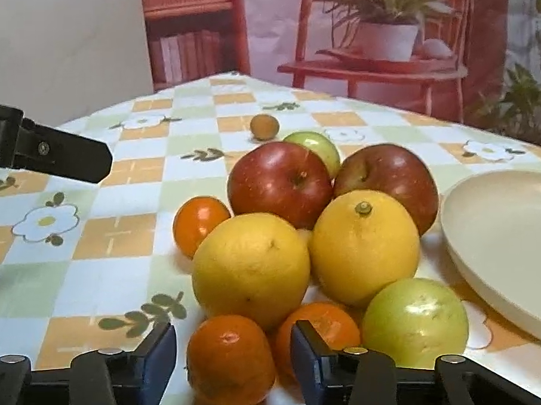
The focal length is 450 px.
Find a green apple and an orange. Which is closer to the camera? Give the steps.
Green apple: at (414, 320), depth ≈ 16.4 cm
Orange: at (231, 373), depth ≈ 13.6 cm
Depths: 13.6 < 16.4
Answer: orange
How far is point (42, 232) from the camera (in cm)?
31.5
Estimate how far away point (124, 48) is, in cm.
116.5
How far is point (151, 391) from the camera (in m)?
0.101
